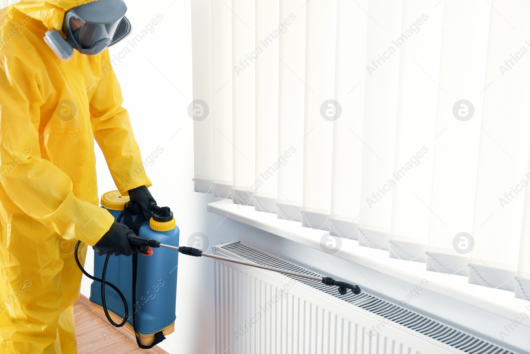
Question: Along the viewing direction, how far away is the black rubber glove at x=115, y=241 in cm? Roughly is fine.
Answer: The black rubber glove at x=115, y=241 has a depth from the camera of 179 cm.

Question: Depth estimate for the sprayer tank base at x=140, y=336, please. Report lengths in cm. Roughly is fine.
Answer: Measured from the camera, the sprayer tank base at x=140, y=336 is 203 cm away.

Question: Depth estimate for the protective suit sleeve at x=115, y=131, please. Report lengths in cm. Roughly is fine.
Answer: From the viewpoint of this photo, the protective suit sleeve at x=115, y=131 is 209 cm away.

